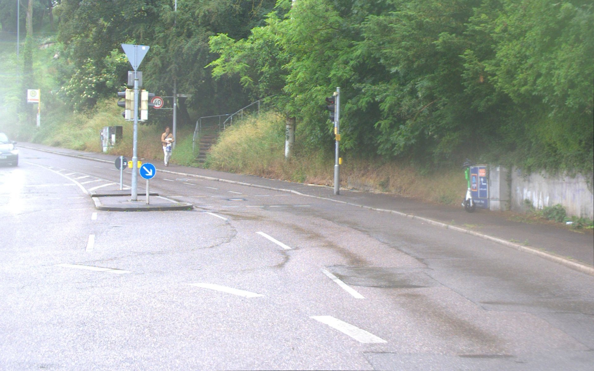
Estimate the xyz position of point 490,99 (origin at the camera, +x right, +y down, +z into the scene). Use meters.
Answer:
(4.51, -1.89, 24.47)

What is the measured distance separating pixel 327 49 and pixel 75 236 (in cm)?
1753

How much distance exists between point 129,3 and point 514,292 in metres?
42.1

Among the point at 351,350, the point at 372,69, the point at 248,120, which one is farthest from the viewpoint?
the point at 248,120

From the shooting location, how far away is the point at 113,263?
50.6 feet

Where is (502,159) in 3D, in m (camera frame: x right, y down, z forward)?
(5.16, -0.56, 26.37)

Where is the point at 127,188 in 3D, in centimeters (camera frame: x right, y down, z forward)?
(-522, 20, 3300)

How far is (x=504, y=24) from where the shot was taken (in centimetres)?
2115

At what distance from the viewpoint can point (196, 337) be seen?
9.47m

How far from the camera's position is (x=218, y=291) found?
41.4 ft

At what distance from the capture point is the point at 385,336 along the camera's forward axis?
947cm

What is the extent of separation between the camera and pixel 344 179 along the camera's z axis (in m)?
32.5

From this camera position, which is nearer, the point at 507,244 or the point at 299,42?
the point at 507,244

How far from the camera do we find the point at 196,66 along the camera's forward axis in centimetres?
5076

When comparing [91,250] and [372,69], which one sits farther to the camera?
[372,69]

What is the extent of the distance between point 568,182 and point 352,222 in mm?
4716

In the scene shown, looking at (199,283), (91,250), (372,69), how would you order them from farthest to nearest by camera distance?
(372,69), (91,250), (199,283)

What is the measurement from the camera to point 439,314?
10938 millimetres

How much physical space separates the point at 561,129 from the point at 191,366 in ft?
51.5

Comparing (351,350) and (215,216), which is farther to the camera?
(215,216)

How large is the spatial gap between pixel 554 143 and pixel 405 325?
13764 mm

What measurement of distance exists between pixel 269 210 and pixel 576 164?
835 centimetres

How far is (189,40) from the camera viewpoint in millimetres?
50094
